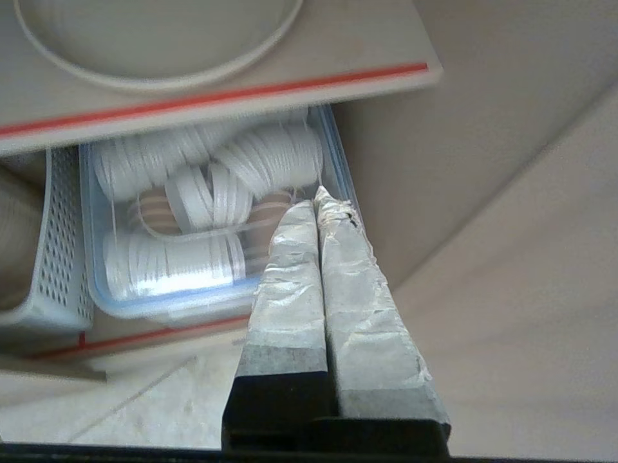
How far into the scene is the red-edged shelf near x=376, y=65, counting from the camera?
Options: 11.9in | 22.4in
11.9in
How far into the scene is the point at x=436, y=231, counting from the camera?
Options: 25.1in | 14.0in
14.0in
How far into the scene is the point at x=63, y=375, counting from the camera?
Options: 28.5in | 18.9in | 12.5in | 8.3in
18.9in
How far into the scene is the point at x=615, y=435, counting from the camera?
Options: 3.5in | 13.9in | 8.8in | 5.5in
8.8in
